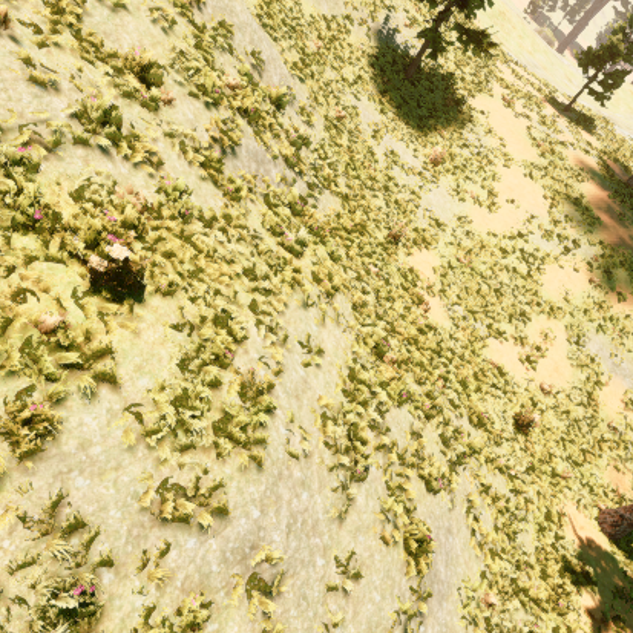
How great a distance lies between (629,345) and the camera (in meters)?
18.3

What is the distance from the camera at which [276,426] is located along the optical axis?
23.3 ft

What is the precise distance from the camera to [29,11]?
318 inches

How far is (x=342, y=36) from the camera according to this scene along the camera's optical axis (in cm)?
2115

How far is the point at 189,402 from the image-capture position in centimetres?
605

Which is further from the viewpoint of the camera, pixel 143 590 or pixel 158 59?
pixel 158 59

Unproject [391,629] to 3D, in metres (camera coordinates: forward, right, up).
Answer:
(7.73, 1.24, -5.10)

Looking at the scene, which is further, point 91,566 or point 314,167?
point 314,167

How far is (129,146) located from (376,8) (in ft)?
64.2

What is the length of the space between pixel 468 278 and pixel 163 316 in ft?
44.3

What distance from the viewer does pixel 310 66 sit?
17.0 meters

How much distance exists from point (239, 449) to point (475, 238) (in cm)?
1533

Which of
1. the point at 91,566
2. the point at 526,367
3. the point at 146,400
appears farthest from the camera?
the point at 526,367

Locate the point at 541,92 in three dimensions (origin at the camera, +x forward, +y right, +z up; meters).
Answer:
(29.44, 13.68, 13.47)

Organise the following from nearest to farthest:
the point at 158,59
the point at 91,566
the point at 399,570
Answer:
the point at 91,566
the point at 399,570
the point at 158,59

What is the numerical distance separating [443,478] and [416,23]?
77.2 feet

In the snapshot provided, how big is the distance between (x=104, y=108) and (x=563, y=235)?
59.8 ft

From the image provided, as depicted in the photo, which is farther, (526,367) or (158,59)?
(526,367)

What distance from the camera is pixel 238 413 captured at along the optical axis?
260 inches

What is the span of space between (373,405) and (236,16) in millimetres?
10544

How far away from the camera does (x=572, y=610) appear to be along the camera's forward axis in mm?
11978

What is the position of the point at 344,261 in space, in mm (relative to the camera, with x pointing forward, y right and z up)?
(12576, 740, 1392)

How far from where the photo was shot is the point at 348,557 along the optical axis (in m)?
7.39
